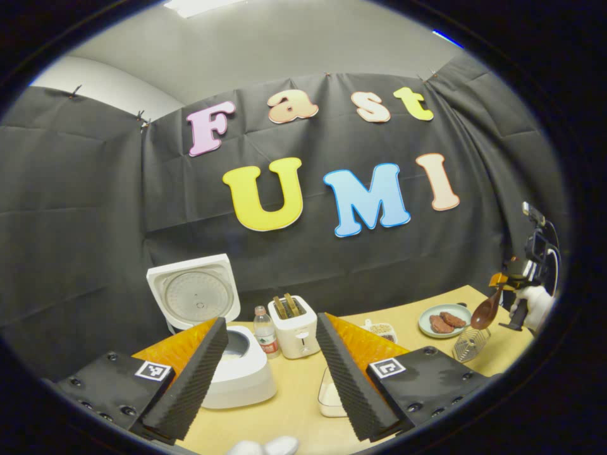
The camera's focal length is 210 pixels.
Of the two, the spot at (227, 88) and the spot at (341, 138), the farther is the spot at (227, 88).
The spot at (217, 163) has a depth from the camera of 84.6 cm.
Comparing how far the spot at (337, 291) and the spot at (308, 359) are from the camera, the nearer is the spot at (308, 359).
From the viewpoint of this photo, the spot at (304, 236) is 84.9 cm away.
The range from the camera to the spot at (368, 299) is 85.6 cm.
